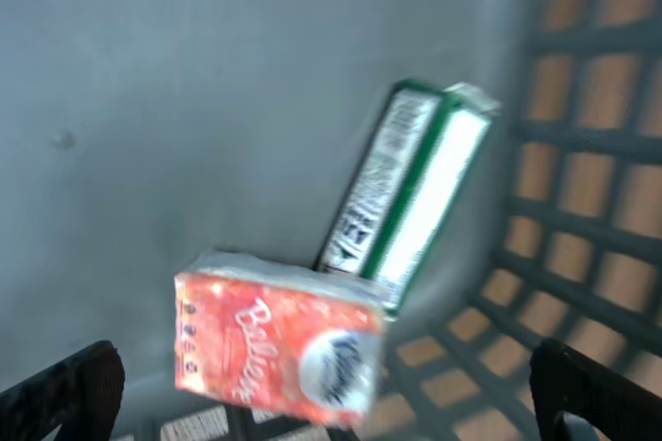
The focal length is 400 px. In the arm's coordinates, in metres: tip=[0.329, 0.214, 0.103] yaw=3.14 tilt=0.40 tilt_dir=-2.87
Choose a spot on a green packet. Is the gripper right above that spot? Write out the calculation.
Green packet: at (432, 129)
Spot straight below the gripper: (282, 291)
Offset right in the picture ≈ 0.063 m
Offset up in the picture ≈ 0.046 m
Picture right, in the arm's axes = (cos(yaw), sin(yaw)) = (cos(3.14), sin(3.14)) = (-1.000, 0.002)
Picture up, in the arm's axes = (-sin(yaw), cos(yaw)) = (-0.002, -1.000)
Move = offset right × picture right + offset up × picture up = 0.063 × (-1.000, 0.002) + 0.046 × (-0.002, -1.000) = (-0.063, -0.046) m
New position = tip + move = (0.329, 0.214) + (-0.063, -0.046) = (0.266, 0.168) m
Length of the move = √((-0.063)² + (-0.046)²) = 0.078 m
Lined up (within 0.02 m)? 0.078 ≥ 0.02, so no
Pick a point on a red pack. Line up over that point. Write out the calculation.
Red pack: at (282, 324)
Spot straight below the gripper: (282, 291)
Offset right in the picture ≈ -0.001 m
Offset up in the picture ≈ -0.011 m
Picture right, in the arm's axes = (cos(yaw), sin(yaw)) = (cos(3.14), sin(3.14)) = (-1.000, 0.002)
Picture up, in the arm's axes = (-sin(yaw), cos(yaw)) = (-0.002, -1.000)
Move = offset right × picture right + offset up × picture up = -0.001 × (-1.000, 0.002) + (-0.011) × (-0.002, -1.000) = (0.001, 0.011) m
New position = tip + move = (0.329, 0.214) + (0.001, 0.011) = (0.330, 0.225) m
Length of the move = √(0.001² + 0.011²) = 0.011 m
Already lined up (within 0.02 m)? 0.011 < 0.02, so yes
